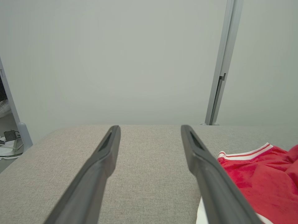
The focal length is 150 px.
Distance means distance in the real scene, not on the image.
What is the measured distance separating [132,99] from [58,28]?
42.5 cm

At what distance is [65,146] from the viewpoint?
393mm

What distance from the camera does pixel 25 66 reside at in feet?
2.201

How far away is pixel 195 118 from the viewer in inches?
31.68

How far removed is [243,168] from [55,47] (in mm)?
774

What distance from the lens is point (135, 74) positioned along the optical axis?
70.2cm

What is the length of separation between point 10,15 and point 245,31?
3.195 ft

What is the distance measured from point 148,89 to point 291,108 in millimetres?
780

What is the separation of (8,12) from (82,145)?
2.099 feet

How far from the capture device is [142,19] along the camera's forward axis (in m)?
0.614

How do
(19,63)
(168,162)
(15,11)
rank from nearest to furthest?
(168,162) → (15,11) → (19,63)

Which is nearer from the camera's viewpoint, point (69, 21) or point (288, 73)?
point (69, 21)

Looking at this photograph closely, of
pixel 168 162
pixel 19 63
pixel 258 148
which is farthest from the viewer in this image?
pixel 19 63

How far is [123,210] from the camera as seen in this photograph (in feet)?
0.763

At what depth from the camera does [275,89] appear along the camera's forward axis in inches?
29.33

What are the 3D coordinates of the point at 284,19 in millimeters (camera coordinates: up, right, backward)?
(404, 590, -618)

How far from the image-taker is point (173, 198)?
0.811ft

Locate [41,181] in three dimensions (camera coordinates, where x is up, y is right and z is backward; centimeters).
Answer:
(-12.8, -19.9, -28.7)

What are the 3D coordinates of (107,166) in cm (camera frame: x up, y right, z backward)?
(-2.8, -2.1, -8.2)

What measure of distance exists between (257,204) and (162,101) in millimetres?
583

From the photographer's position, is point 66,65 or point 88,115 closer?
point 66,65

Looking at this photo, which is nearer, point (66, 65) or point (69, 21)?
point (69, 21)

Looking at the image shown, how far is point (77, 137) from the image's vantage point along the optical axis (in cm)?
43.8
